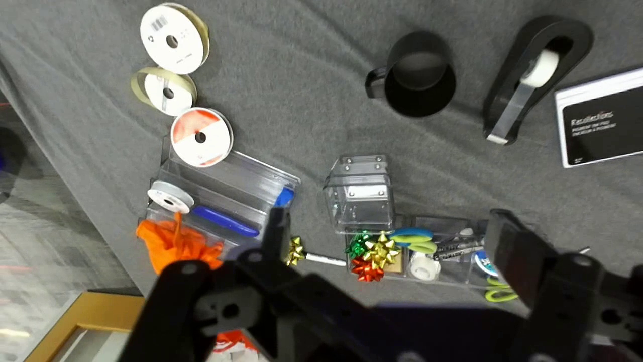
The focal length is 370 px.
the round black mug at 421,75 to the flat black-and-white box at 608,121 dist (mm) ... 264
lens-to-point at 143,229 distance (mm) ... 715
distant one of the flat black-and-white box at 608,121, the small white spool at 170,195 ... small white spool
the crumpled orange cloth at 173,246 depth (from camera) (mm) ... 695
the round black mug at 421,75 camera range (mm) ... 498
